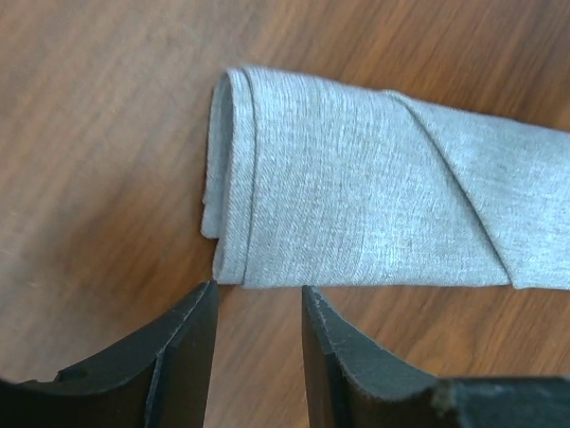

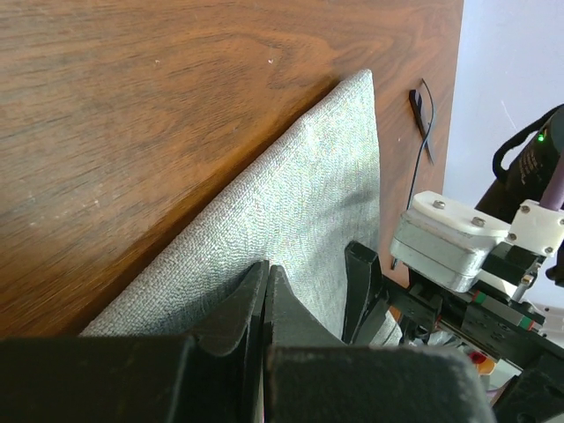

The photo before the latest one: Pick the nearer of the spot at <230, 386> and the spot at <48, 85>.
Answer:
Closer: the spot at <48, 85>
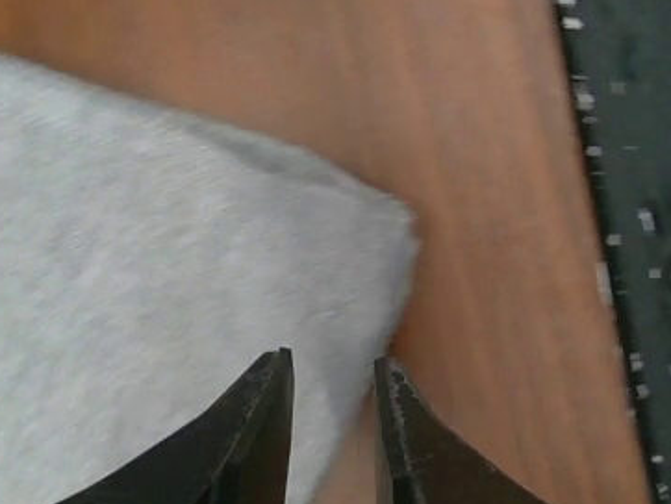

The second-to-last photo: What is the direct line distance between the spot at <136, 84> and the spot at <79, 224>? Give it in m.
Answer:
That's roughly 0.039 m.
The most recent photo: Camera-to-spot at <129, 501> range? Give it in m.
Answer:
It's roughly 0.078 m from the lens.
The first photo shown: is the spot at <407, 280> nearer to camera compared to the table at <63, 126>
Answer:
No.
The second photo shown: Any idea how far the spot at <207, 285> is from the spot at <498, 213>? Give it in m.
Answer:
approx 0.208 m
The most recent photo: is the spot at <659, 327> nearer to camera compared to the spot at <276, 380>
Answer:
No.
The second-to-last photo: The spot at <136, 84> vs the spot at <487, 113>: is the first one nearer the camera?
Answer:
Yes.
